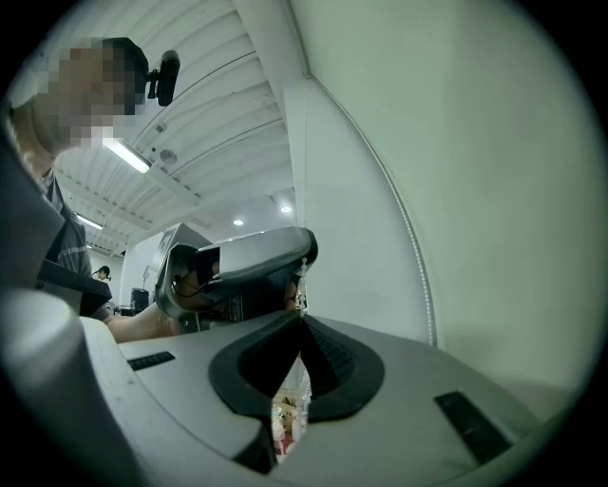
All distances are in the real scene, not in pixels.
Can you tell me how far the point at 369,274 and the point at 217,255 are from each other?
23.4 cm

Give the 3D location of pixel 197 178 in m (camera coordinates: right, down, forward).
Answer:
(-1.496, -0.926, 1.690)

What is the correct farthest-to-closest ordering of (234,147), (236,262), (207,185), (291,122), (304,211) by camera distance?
(207,185)
(234,147)
(291,122)
(304,211)
(236,262)

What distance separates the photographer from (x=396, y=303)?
0.682 ft

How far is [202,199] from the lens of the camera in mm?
2020

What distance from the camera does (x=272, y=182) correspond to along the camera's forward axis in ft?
6.097

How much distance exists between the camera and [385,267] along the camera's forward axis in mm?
233

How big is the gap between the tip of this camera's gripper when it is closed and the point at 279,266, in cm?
3.6

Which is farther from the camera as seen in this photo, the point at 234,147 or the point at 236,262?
the point at 234,147

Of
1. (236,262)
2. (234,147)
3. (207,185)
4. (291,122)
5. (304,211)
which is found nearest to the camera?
(236,262)

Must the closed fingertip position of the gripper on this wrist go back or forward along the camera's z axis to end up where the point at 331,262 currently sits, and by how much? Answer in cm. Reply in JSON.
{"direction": "forward", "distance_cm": 15.7}

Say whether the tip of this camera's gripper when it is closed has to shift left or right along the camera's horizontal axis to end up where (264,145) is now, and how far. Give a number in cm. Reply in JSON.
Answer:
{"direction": "left", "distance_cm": 42.1}

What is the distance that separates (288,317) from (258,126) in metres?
1.745

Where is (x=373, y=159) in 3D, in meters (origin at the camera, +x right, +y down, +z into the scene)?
(0.182, -0.211, 0.309)

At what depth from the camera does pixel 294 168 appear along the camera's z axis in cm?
36.2

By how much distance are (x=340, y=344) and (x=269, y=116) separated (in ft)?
5.666

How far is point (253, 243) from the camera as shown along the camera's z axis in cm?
11.6

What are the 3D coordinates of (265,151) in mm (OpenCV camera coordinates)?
(-433, -1099, 1533)

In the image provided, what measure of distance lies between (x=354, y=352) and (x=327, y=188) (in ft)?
1.035

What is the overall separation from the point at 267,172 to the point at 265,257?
207.0 centimetres

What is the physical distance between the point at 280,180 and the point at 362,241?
1.838 metres

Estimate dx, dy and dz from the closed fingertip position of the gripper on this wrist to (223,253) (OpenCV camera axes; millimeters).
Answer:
(-60, -44, 8)

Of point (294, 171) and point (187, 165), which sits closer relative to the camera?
point (294, 171)

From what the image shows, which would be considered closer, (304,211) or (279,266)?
(279,266)

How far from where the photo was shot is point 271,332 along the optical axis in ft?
0.243

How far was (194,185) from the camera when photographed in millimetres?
1803

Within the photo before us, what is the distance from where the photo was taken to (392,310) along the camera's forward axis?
20.7cm
